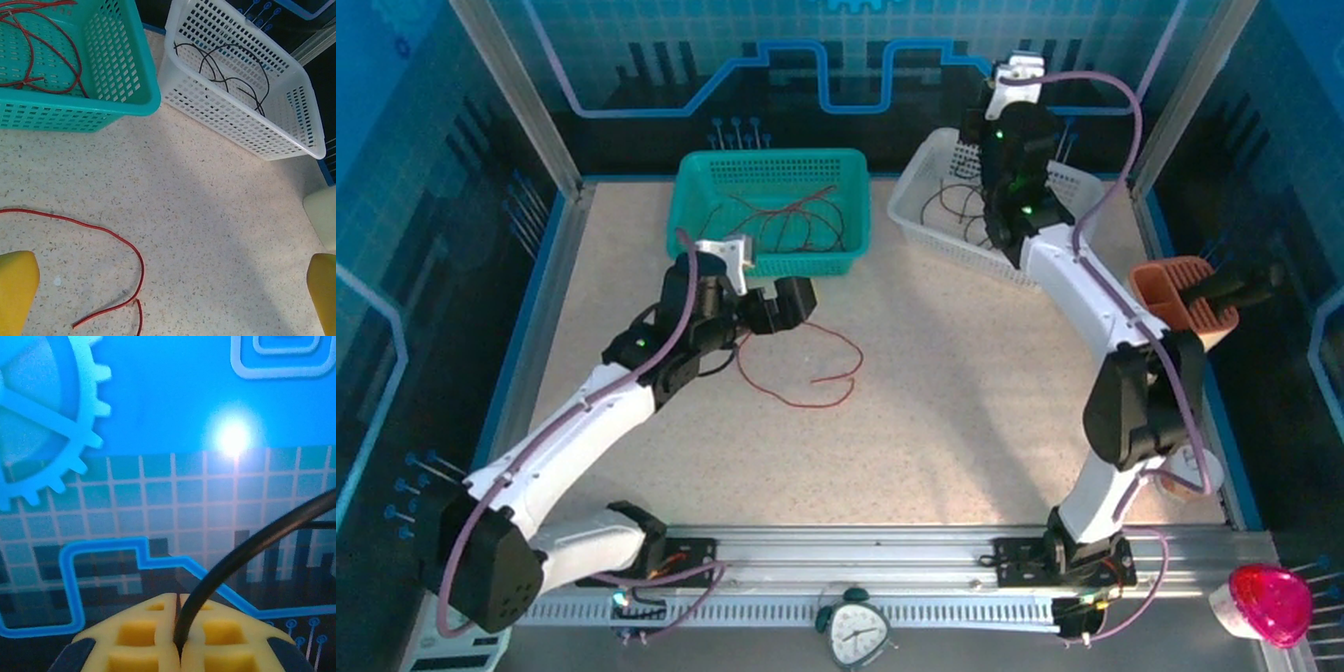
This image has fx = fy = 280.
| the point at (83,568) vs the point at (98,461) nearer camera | The point at (98,461) |
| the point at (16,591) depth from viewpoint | 14.9 inches |
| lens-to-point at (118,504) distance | 13.3 inches |
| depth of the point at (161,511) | 13.5 inches |
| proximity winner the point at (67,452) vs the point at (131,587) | The point at (67,452) |
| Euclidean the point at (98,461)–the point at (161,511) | 3.8 inches |
